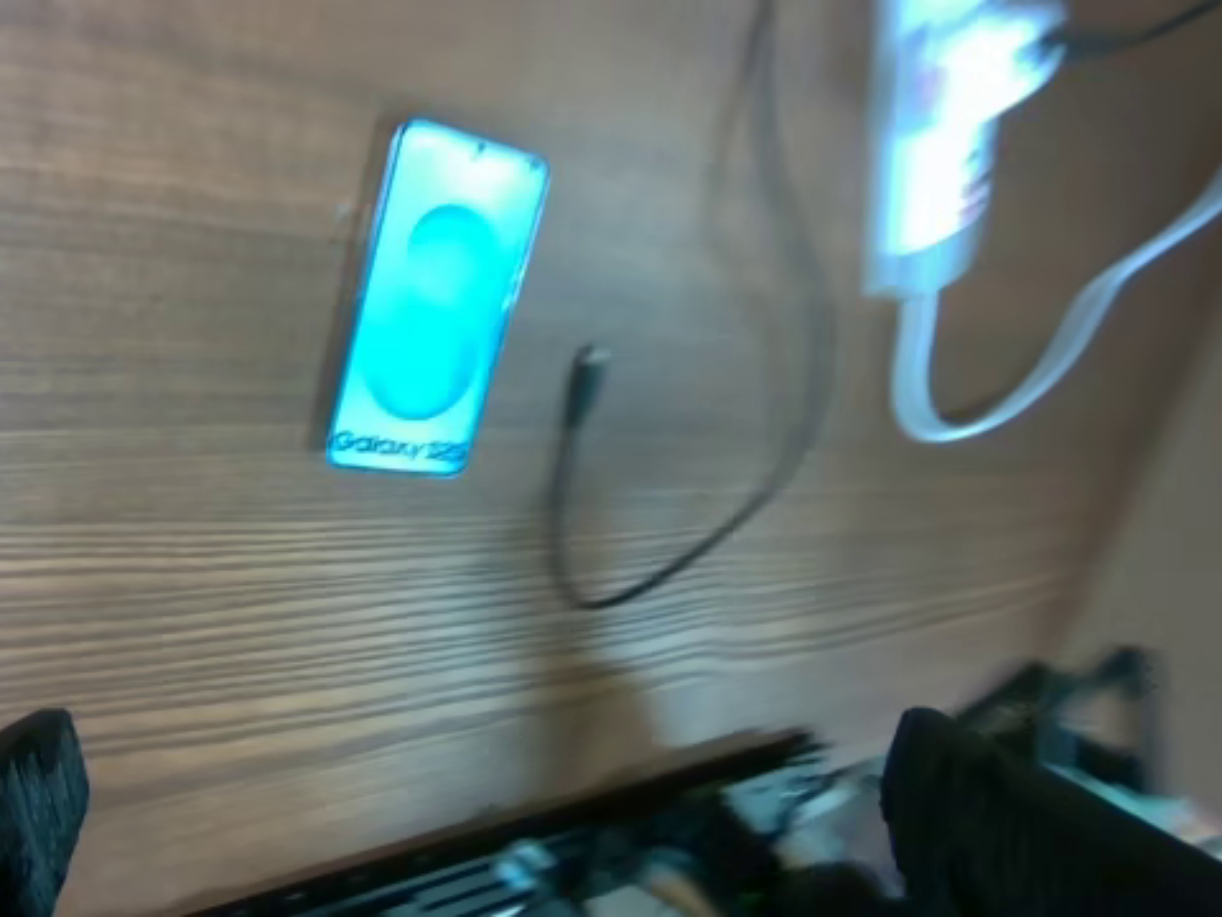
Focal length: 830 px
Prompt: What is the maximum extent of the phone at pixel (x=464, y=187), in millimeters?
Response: 148 mm.

